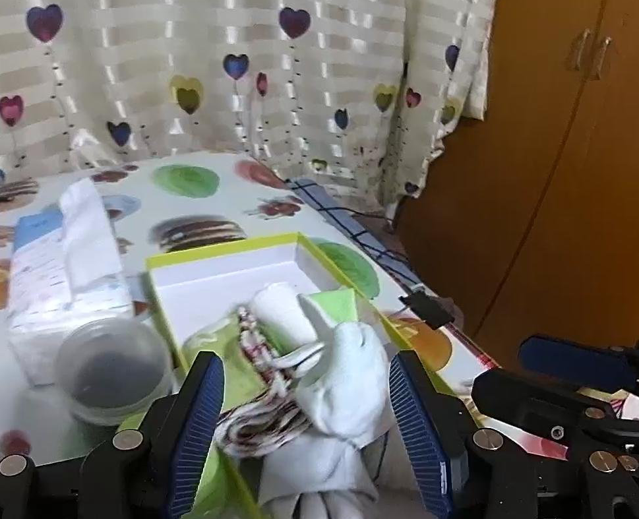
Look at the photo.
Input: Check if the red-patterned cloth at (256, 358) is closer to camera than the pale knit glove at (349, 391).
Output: No.
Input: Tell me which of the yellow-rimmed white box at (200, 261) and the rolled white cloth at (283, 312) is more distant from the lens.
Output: The yellow-rimmed white box.
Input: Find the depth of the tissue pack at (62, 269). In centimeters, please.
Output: 22.2 cm.
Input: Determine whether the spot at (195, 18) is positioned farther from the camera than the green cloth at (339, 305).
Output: Yes.
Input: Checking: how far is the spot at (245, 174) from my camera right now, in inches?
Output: 21.0 in.
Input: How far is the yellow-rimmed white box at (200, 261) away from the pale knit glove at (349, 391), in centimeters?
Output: 20.9 cm.
